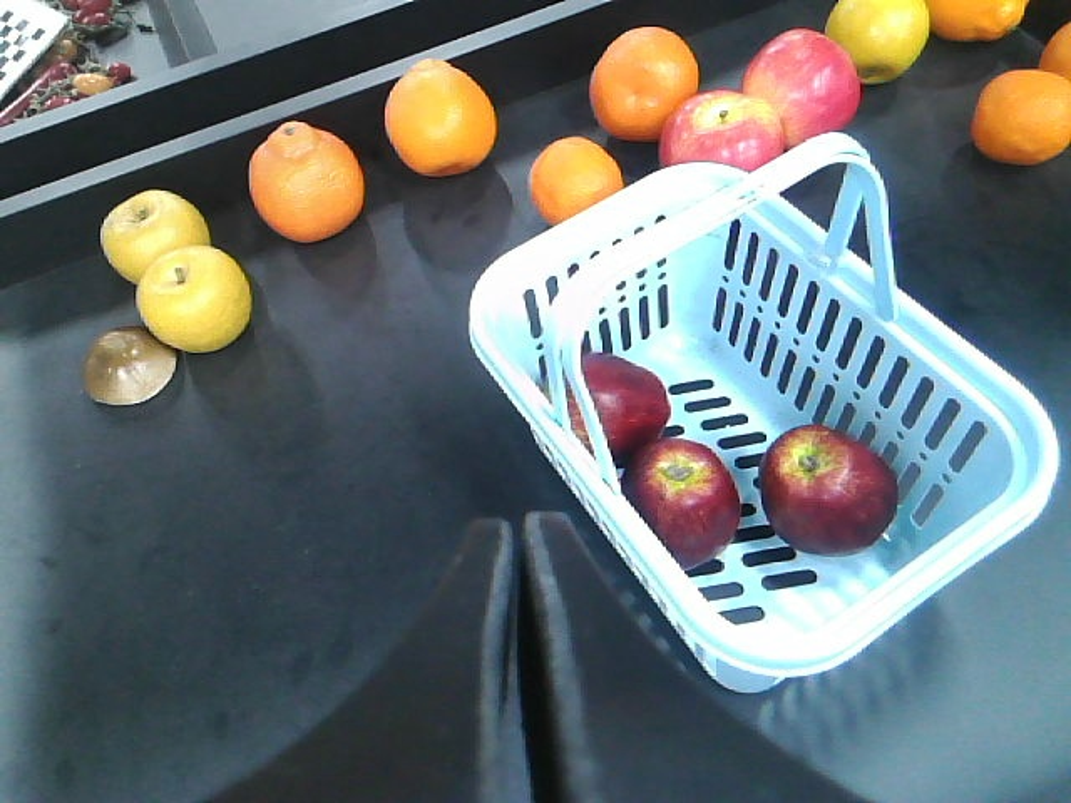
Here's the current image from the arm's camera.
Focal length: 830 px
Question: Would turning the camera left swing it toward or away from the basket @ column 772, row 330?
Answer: Away from

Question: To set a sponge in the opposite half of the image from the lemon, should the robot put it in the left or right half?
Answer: Left

